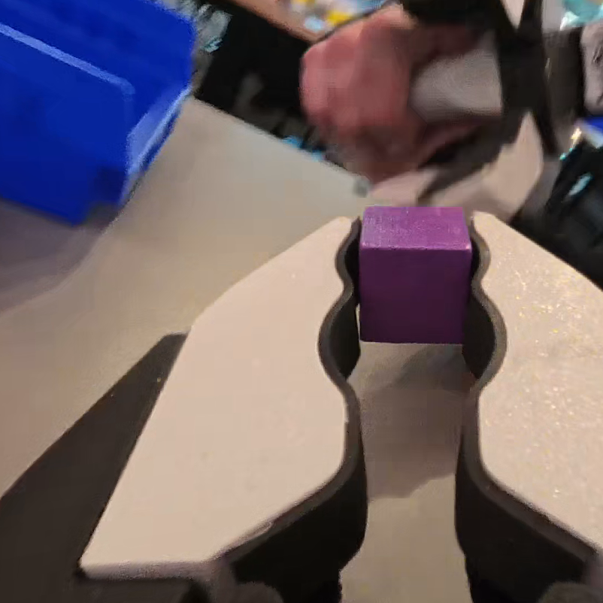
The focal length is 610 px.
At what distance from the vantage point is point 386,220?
0.12 m

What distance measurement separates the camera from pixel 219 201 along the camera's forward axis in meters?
0.52

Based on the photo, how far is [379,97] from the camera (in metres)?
0.25

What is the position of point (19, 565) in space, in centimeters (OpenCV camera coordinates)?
(-2.7, 2.7, 7.0)

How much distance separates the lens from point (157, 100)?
490 millimetres

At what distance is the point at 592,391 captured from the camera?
0.252 feet

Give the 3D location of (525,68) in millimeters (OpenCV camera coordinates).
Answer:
(93, -96, 230)

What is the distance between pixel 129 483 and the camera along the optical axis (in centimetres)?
7.7

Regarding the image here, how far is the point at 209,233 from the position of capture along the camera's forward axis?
0.47 m

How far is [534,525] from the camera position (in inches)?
2.50

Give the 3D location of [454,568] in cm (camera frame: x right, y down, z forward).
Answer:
(8.2, 13.6, 30.7)

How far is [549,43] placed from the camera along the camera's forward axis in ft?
0.76
